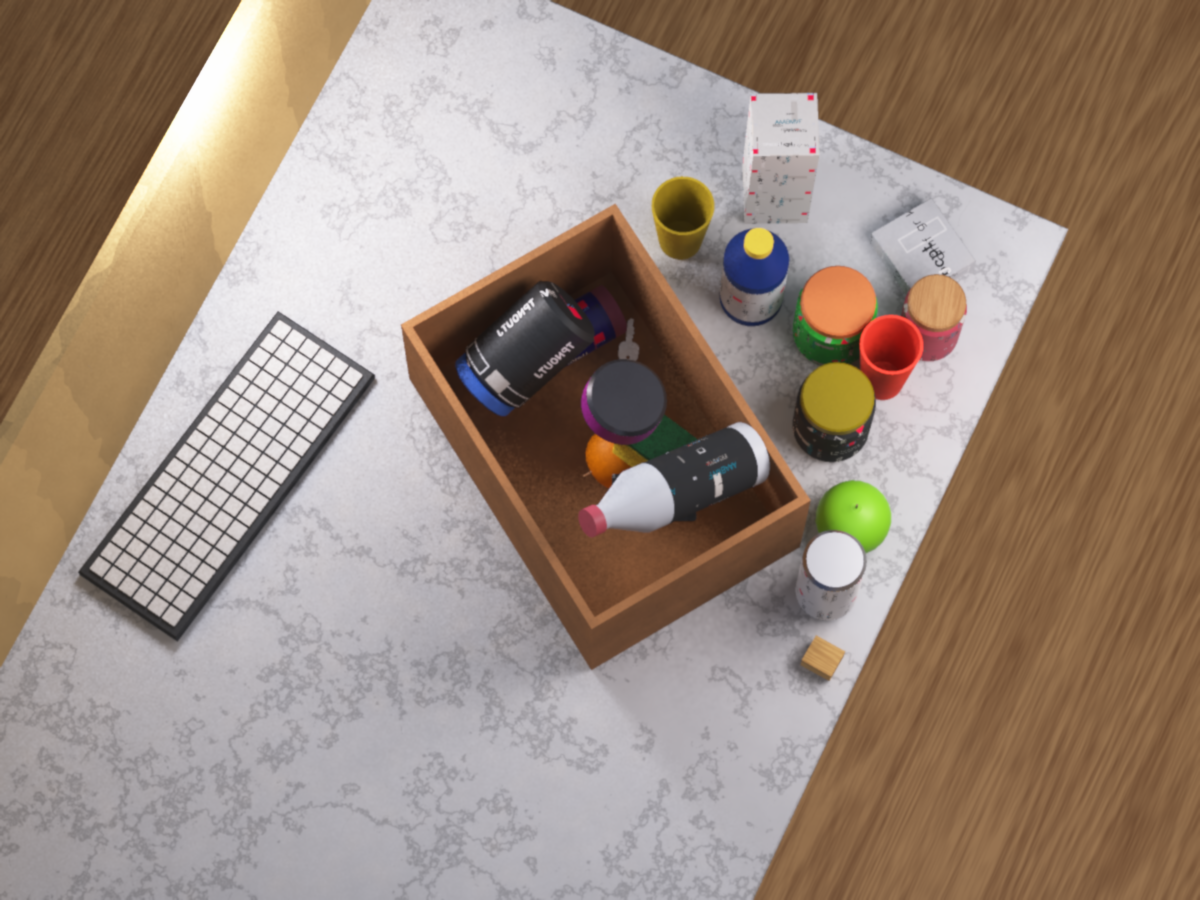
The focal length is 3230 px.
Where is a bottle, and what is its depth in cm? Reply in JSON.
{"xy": [681, 482], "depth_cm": 323.7}
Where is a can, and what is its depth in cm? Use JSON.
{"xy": [623, 401], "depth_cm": 332.9}
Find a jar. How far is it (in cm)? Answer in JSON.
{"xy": [834, 412], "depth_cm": 337.5}
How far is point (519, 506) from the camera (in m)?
3.270
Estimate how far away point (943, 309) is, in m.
3.409
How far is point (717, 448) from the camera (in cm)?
327.0
